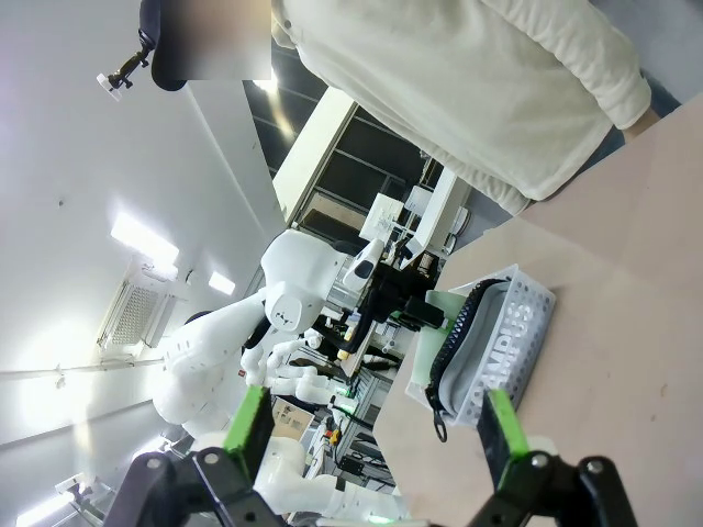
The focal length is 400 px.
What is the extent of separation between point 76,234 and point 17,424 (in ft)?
5.35

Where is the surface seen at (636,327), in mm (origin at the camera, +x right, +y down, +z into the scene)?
(275, 49, 305)

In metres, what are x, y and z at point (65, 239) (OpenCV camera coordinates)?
(-1.952, -0.251, 2.323)

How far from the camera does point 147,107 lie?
8.379 ft

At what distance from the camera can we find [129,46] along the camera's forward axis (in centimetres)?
207.7

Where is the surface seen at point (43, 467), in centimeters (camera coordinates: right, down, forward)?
(-281.8, 179.2, 265.6)

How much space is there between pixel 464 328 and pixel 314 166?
4.95 meters

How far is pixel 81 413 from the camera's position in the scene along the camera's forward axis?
10.069 feet

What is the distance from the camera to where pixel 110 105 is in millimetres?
2207

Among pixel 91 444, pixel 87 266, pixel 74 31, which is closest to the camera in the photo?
pixel 74 31

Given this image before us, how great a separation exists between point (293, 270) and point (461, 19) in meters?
0.43

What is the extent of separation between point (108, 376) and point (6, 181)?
2.30m

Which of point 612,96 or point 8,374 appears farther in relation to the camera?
point 8,374

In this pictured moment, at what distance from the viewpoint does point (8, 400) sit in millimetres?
2114

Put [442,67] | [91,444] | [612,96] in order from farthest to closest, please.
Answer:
[91,444] > [442,67] > [612,96]

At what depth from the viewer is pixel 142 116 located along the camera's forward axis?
254.4 cm

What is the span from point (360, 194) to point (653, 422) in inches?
199.64

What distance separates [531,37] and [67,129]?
8.388 ft

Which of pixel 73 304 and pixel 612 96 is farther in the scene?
pixel 73 304

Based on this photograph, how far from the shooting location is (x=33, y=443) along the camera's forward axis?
8.226 ft

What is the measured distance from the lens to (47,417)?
2.60 metres

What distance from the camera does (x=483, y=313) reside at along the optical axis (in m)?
0.50

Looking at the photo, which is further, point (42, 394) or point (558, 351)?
point (42, 394)
